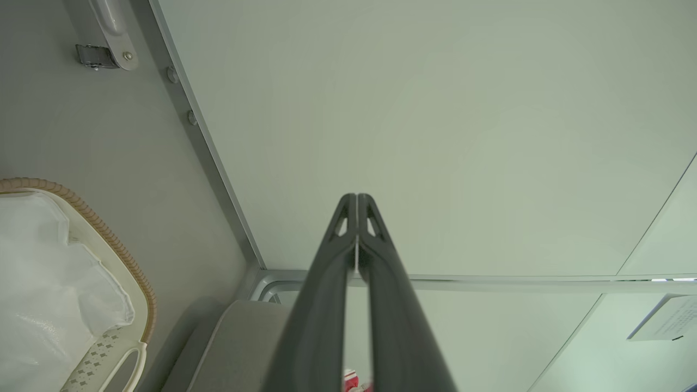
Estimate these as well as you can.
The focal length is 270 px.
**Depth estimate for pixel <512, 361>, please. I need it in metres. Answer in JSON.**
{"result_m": 1.108}

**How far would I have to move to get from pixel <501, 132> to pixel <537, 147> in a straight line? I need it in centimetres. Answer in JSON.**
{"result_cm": 9.1}

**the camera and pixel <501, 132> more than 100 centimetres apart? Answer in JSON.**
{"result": false}

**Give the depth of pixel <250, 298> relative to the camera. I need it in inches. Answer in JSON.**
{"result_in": 35.0}

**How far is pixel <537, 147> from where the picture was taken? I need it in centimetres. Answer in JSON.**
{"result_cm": 57.3}

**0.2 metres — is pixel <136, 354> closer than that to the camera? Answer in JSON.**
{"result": false}

